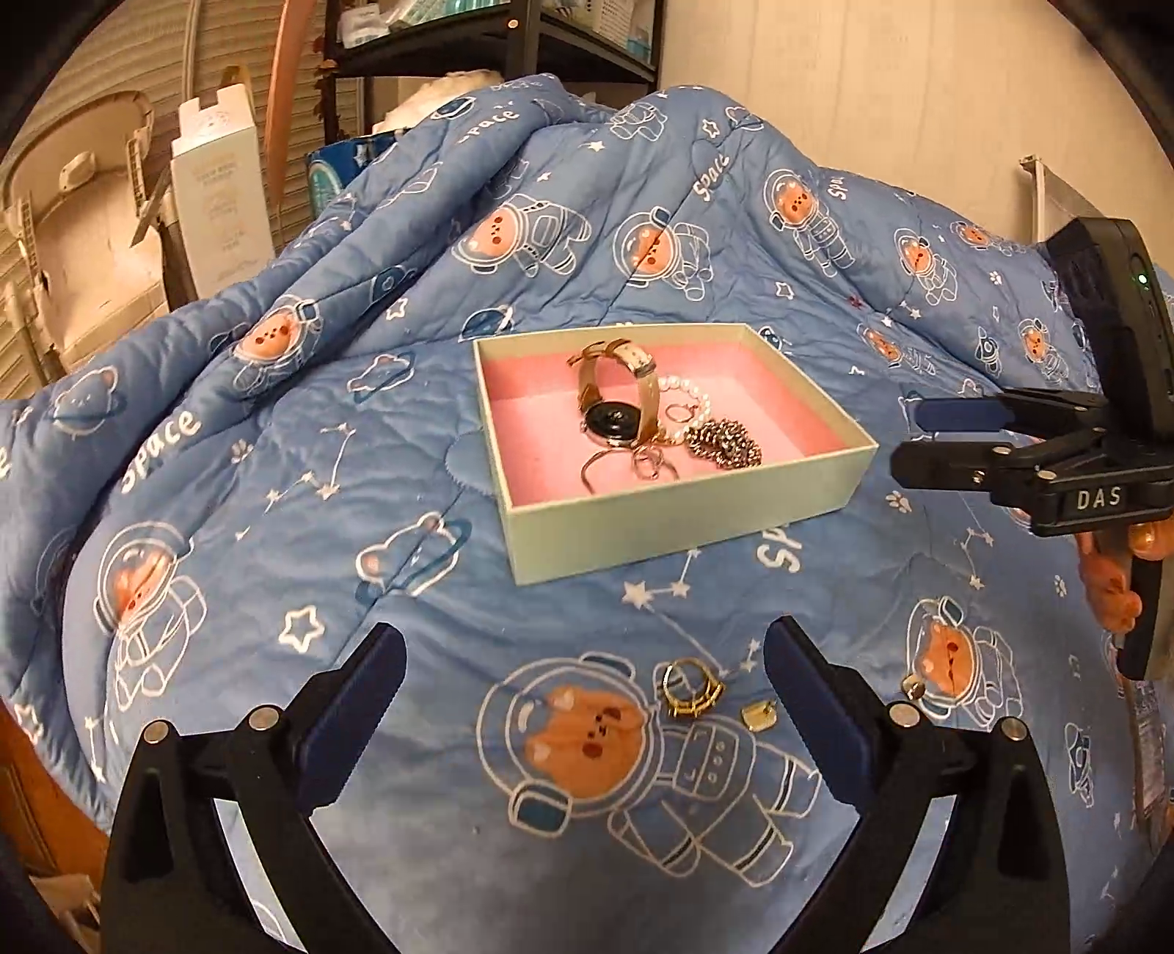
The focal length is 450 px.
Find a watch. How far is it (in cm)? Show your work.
Location: (609, 422)
Edge pixels: (607, 343), (629, 447)
Span in the image = √((629 - 607)² + (447 - 343)²) = 106 px
Actual span ≈ 6.2 cm
Distance from the camera = focal length × actual span / span in the image = 450 × 6.2 / 106 = 26.3 cm
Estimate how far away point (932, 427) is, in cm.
19.0
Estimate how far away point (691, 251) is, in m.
0.373
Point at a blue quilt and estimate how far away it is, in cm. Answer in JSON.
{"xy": [263, 478], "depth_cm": 21.5}
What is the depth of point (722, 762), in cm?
14.0
